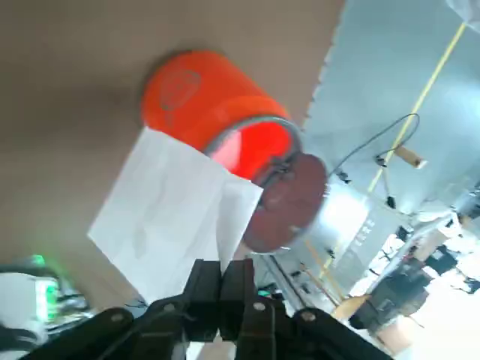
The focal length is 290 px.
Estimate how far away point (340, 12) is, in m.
0.525
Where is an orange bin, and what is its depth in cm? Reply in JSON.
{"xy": [199, 99], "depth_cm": 34.7}
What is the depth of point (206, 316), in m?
0.108
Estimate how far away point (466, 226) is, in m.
4.849
